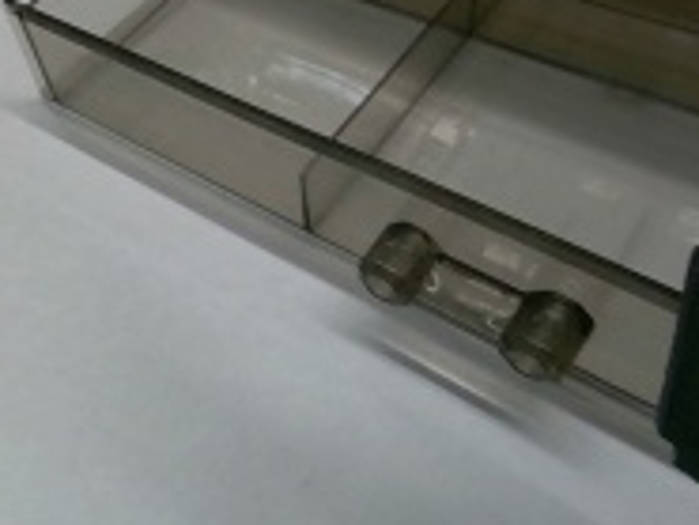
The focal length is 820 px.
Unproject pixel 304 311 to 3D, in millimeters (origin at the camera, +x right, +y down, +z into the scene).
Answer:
(-9, 9, 152)

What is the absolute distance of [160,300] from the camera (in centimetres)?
15.3

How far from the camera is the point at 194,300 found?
6.04 inches

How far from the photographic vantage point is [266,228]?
0.164 m

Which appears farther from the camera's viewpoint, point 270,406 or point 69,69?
point 69,69

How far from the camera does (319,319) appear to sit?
0.151 m

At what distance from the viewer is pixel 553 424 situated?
140 millimetres

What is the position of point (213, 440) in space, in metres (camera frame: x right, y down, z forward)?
(-0.023, 0.030, 0.137)

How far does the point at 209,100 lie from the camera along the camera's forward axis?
0.481 ft

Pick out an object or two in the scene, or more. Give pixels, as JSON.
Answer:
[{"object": "clear bar handle", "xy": [477, 296]}]

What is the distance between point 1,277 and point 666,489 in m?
0.121

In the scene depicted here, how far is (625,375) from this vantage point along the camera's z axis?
137 mm

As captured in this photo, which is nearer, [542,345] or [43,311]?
[542,345]

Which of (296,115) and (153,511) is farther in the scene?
(296,115)

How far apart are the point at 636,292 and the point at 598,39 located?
77 mm

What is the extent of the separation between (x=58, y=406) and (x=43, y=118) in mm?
76

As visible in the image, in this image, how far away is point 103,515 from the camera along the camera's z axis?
12.9cm

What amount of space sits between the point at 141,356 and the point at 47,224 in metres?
0.040
